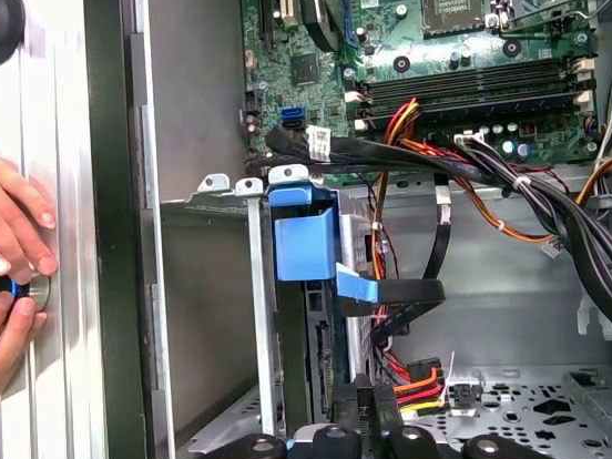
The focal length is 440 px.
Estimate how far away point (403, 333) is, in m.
0.294
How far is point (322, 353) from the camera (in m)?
0.186
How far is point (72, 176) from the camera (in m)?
0.394
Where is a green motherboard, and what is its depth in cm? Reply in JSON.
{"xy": [454, 34], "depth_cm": 30.5}
